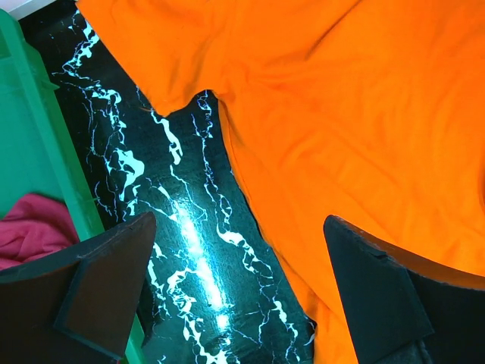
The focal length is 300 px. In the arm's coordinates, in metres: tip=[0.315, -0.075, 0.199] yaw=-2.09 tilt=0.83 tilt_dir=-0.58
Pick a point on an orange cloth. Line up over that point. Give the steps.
Orange cloth: at (352, 100)
Spot straight below the gripper: (231, 196)
Gap right in the image: about 0.136 m
Gap up in the image: about 0.110 m
Image right, in the arm's axes = (cos(yaw), sin(yaw)) = (cos(-2.09), sin(-2.09)) = (-0.496, -0.868)
Image up, in the arm's axes = (-sin(yaw), cos(yaw)) = (0.868, -0.496)
Move = gap right * image right + gap up * image up = 0.136 * (-0.496, -0.868) + 0.110 * (0.868, -0.496) = (0.028, -0.173) m
Target = tip + move = (0.315, -0.075) + (0.028, -0.173) = (0.343, -0.248) m
Length of the move = sqrt(0.028^2 + (-0.173)^2) = 0.175 m
Already lined up (within 0.02 m)? 0.175 >= 0.02, so no
